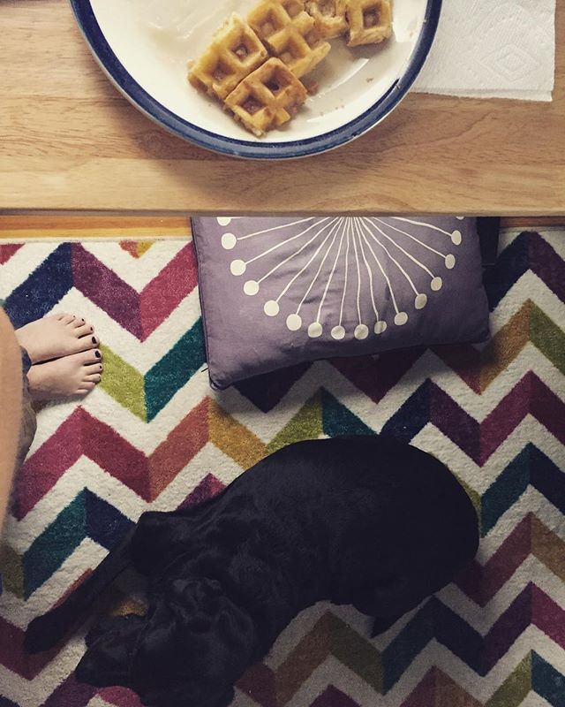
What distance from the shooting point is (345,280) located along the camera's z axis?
1054mm

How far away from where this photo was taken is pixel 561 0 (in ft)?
2.32

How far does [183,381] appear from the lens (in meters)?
1.25

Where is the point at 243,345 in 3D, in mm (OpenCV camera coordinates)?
(-60, -11, 1092)

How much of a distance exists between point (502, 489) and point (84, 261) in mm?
859

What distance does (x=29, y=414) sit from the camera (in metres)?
0.85

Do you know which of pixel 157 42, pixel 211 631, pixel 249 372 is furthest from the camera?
pixel 249 372

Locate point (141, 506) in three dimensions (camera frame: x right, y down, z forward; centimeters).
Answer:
(-24, 27, 124)

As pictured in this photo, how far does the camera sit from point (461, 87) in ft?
2.27

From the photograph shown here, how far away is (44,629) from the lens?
1186 millimetres

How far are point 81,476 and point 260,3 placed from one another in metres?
0.85

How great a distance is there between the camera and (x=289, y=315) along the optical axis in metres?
1.06

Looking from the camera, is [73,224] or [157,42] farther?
[73,224]

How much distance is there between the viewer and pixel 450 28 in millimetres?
678

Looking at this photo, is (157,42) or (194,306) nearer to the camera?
(157,42)

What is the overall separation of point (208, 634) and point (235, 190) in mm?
573

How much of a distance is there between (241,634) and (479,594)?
0.56 metres

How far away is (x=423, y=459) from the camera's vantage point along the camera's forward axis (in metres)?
1.07

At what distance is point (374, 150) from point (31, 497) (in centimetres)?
85

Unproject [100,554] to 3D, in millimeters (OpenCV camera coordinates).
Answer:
(-313, 344, 1226)

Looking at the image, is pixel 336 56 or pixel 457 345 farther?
pixel 457 345

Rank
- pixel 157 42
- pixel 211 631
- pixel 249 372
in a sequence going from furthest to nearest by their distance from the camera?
pixel 249 372
pixel 211 631
pixel 157 42

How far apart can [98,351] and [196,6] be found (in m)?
0.69
